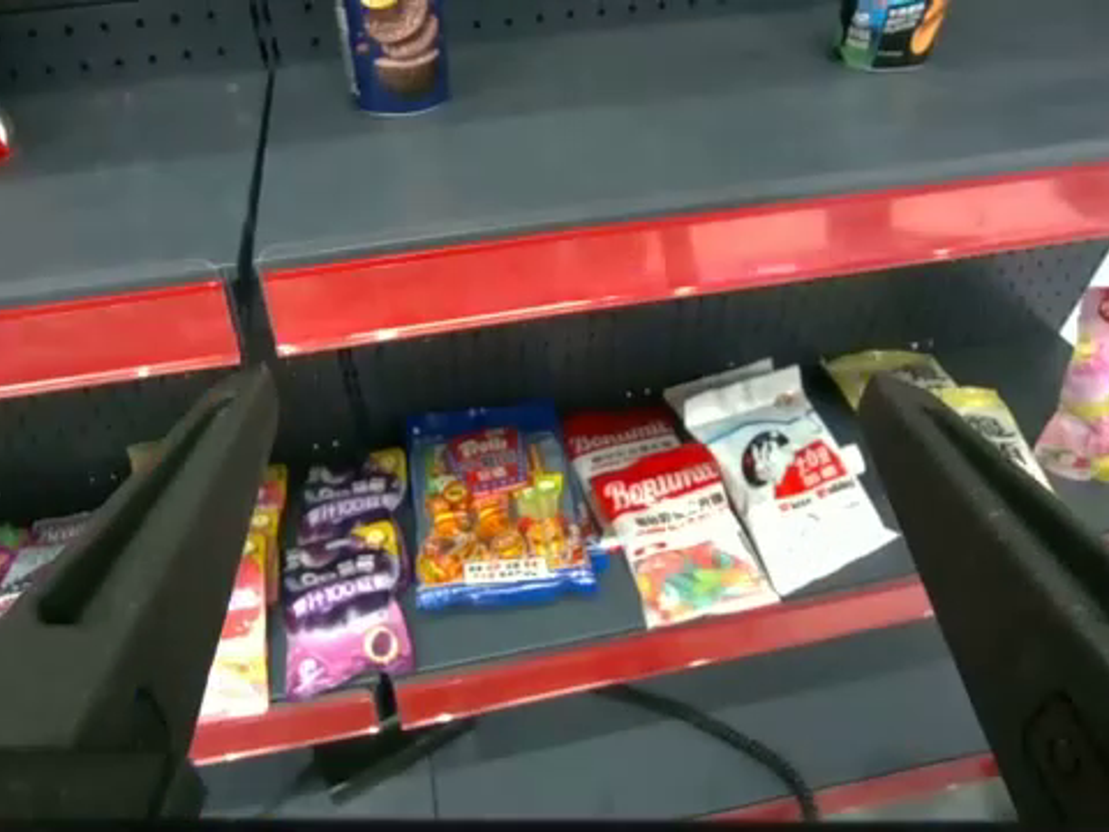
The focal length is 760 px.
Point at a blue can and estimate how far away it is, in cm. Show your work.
Location: (382, 79)
Edges: (345, 60), (443, 47)
Span in pixels = sqrt((443 - 345)^2 + (60 - 47)^2) = 99 px
True span ≈ 6.2 cm
Distance = focal length * true span / span in pixels = 760 * 6.2 / 99 = 47.6 cm
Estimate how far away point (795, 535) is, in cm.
68.7
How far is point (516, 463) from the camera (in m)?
0.743
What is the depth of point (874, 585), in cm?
68.3
